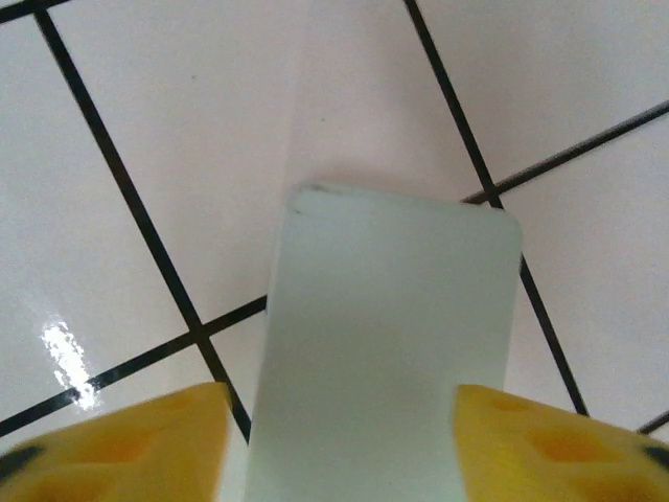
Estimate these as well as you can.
(1) how far away is the spot at pixel column 477, row 53 from the spot at pixel column 81, row 249
Give it in inches. Tell me briefly.
Solution: Just about 5.2 inches.
(2) What is the distance between the camera and the pale teal block at pixel column 387, row 344 (inches)? Tell me briefly.
Solution: 4.3 inches, roughly.
(3) The pale teal block at pixel column 387, row 344 and the spot at pixel column 62, row 80: distance (inches)? Tell me briefly.
Solution: It comes to 4.5 inches.
(4) How far off is the spot at pixel column 245, row 320 from whoever took this picture (inches)? Tell me briefly.
Solution: It's about 4.8 inches away.
